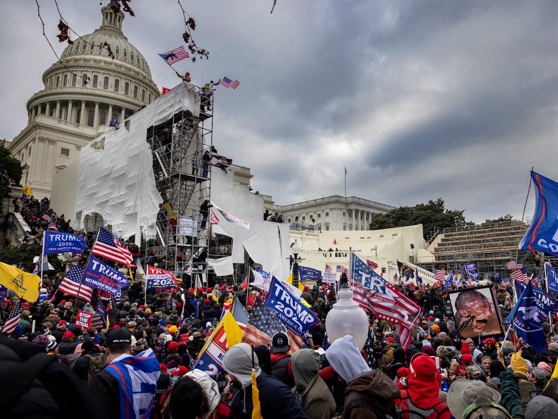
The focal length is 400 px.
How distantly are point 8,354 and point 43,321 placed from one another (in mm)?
9879

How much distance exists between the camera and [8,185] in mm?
36875

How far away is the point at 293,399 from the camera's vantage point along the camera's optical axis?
304 centimetres

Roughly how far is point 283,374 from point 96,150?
35.6 meters

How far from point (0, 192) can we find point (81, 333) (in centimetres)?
3358

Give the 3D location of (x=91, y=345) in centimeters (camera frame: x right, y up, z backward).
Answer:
(-237, -173, -500)

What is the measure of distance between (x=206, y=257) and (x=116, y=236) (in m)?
7.51

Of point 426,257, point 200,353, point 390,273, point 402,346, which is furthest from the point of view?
point 426,257

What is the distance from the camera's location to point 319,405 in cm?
334

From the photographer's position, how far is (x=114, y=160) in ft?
104

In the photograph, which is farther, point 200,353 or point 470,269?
point 470,269

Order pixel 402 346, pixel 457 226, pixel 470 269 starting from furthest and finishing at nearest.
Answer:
pixel 457 226
pixel 470 269
pixel 402 346

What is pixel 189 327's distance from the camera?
817 centimetres

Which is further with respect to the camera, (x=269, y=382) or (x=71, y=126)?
(x=71, y=126)

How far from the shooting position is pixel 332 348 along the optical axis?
355 centimetres

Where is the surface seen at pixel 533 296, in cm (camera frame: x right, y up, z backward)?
(460, -158, -713)

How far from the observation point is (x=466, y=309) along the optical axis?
715cm

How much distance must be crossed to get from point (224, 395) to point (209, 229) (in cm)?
2306

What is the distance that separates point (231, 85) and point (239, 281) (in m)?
14.9

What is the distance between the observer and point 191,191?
2700 centimetres

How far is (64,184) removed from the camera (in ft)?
136

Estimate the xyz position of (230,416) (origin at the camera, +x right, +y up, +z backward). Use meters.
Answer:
(-0.37, -1.60, -3.05)

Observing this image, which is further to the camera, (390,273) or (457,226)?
(457,226)
